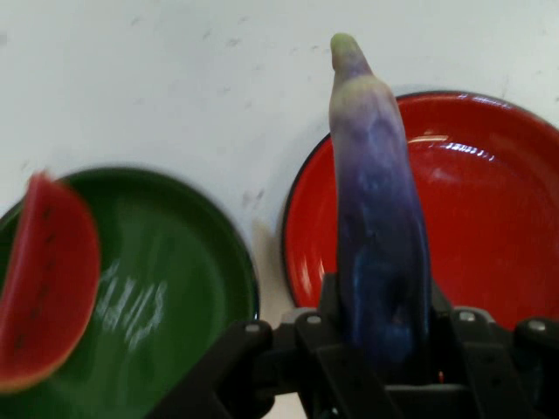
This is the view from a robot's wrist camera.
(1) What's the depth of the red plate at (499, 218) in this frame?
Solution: roughly 0.412 m
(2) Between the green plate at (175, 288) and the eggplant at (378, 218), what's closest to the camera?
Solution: the eggplant
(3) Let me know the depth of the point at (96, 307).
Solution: roughly 0.407 m
